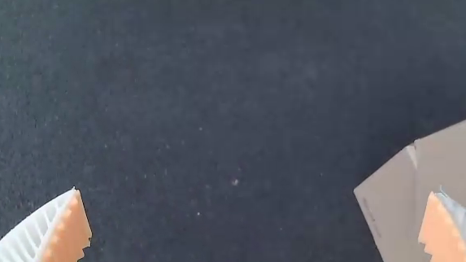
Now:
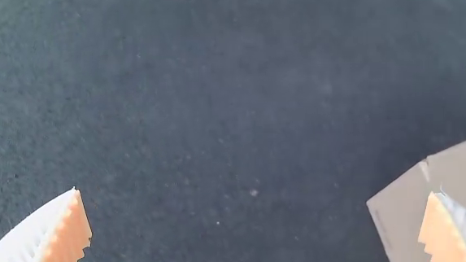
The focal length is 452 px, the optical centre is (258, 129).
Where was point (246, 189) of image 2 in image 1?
[228, 178]
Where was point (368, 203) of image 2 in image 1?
[355, 190]
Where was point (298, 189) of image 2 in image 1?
[281, 178]
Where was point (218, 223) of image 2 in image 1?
[198, 214]
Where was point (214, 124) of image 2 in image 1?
[194, 112]
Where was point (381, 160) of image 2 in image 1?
[369, 147]
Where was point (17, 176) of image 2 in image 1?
out of view
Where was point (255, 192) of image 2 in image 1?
[237, 181]
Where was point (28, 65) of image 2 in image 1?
[8, 58]
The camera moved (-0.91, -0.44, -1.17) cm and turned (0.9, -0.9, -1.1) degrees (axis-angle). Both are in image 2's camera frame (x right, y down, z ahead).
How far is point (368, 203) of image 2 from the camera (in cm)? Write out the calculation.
In image 1: (355, 190)
Lens distortion: small
Corrected for the turn = (355, 190) rotated by (-0.9, 0.9, 1.1) degrees = (361, 199)
Parallax in x = 361 − 368 = -7 px, too small to triangulate
Depth by eye ≈ 35.0 cm
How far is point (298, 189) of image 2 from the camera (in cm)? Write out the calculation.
In image 1: (281, 178)
Lens distortion: small
Corrected for the turn = (281, 178) rotated by (-0.9, 0.9, 1.1) degrees = (287, 186)
Parallax in x = 287 − 298 = -11 px
Pixels from centre = 287 − 258 = 29 px
Depth = (focal length × move right − pixels from centre × move ahead) / parallax = (452 × (-0.91) − 29 × (-1.17)) / (-11) = (-411.32 − (-33.93)) / (-11) = -377.39 / (-11) = 34.3 cm
